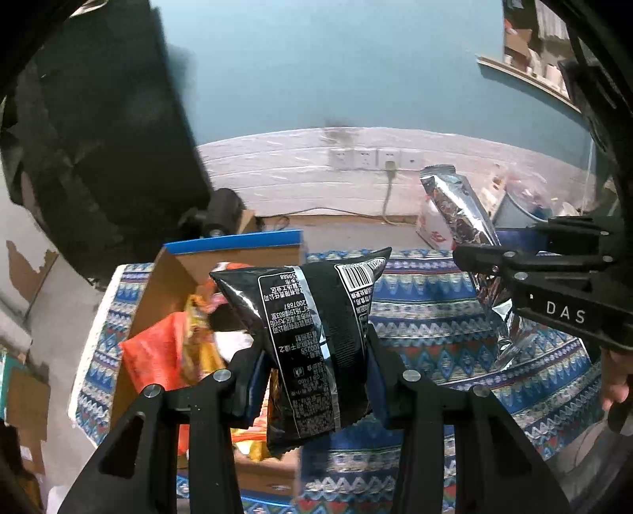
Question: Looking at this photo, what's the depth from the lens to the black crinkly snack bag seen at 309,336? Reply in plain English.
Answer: That's 9.5 centimeters.

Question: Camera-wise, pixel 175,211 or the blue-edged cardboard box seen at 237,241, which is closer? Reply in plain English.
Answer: Should be the blue-edged cardboard box seen at 237,241.

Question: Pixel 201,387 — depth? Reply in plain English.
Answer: Around 7.0 centimeters.

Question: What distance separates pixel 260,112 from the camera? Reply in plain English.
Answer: Estimated at 67.9 centimeters.

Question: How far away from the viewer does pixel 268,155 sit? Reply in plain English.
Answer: 81.0 centimeters.

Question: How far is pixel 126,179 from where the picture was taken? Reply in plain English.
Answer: Around 48.2 centimeters.

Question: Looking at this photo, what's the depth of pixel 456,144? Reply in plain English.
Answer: I'd say 67.5 centimeters.

